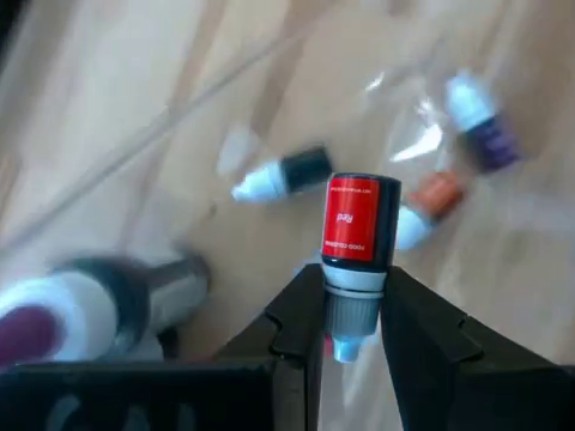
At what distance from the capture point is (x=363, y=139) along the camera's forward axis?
0.190m

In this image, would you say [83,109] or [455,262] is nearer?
[455,262]

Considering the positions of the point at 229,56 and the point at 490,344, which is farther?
the point at 229,56

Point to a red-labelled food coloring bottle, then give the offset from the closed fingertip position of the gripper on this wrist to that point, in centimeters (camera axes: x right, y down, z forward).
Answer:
(357, 228), offset (-0.5, -1.7, -1.9)

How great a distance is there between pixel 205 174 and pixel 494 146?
0.139m

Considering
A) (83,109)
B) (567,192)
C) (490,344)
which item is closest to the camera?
(490,344)

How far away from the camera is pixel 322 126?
192 mm

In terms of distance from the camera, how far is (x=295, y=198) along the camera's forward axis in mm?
193

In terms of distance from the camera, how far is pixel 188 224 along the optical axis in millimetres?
198

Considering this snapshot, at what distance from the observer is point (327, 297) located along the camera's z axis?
91 millimetres

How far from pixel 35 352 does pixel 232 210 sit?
0.365 ft

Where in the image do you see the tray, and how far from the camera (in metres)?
[421, 139], 0.187 metres

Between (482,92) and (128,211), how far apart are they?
186 mm

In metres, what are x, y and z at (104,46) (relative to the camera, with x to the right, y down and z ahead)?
(-0.091, -0.085, 0.204)

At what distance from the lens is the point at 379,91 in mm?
190

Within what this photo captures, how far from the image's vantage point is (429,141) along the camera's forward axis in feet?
0.612

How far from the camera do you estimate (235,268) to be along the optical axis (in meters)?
0.196

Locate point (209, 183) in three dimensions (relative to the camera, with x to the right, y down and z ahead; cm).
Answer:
(-3.8, -1.6, 19.8)

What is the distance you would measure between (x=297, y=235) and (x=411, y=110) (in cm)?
8.4
